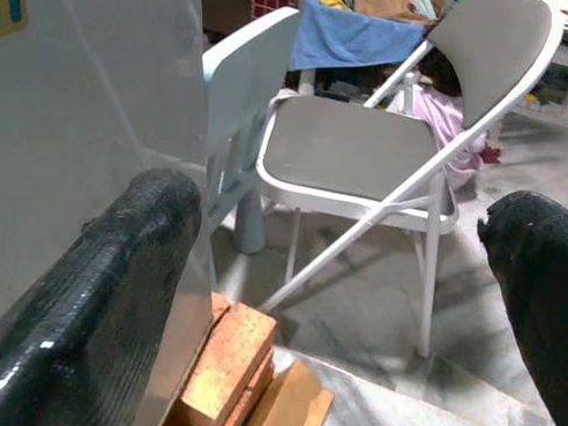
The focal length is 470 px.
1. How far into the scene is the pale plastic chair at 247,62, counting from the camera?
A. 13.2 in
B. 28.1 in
B.
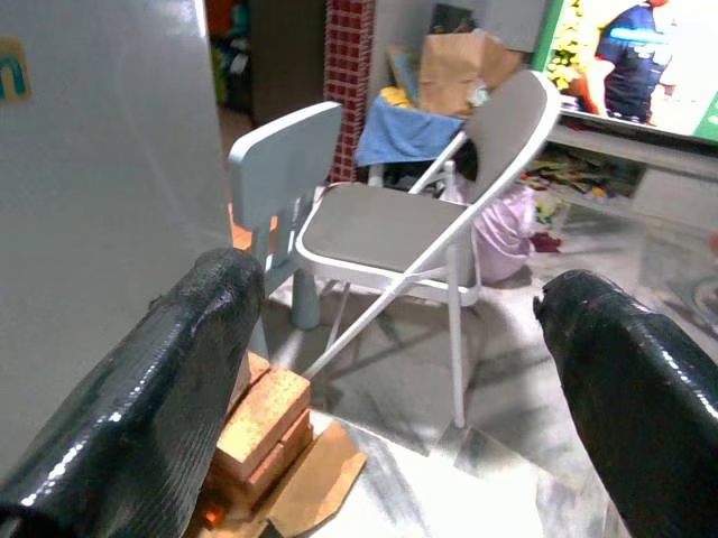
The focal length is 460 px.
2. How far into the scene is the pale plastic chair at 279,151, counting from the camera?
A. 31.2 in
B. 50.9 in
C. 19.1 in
A.
